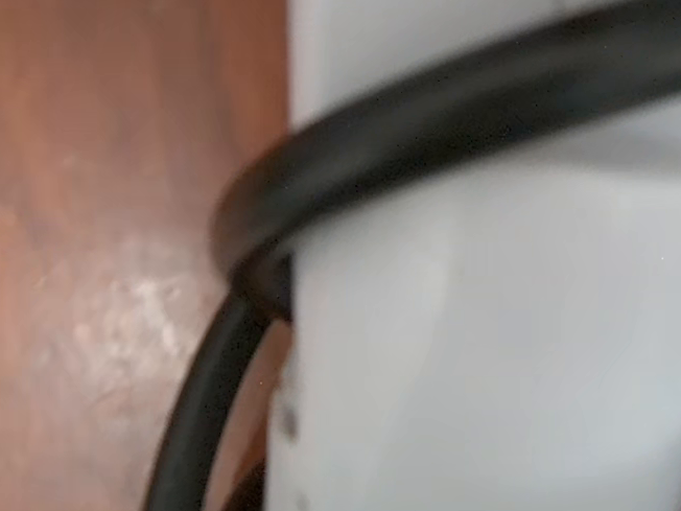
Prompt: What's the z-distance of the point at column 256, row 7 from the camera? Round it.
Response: 8 centimeters.

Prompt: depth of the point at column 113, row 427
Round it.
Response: It's 10 centimeters away.

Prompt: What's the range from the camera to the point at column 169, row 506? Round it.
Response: The point at column 169, row 506 sits about 8 centimeters away.

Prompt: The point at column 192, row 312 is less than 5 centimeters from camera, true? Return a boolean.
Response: False

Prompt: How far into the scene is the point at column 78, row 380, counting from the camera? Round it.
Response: Close to 9 centimeters.

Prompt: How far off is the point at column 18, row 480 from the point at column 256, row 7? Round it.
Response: Best guess: 7 centimeters.

